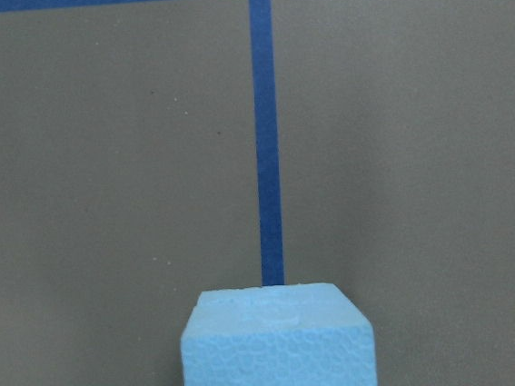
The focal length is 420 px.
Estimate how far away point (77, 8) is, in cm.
19.9
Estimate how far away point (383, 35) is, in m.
0.19
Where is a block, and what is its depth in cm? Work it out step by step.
Location: (297, 335)
Endpoints: (183, 334), (372, 334)
Apparent size = 372 - 183 = 189 px
Real size: about 5.7 cm
Distance = focal length * real size / apparent size = 420 * 5.7 / 189 = 12.7 cm
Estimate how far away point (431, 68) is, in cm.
18.9
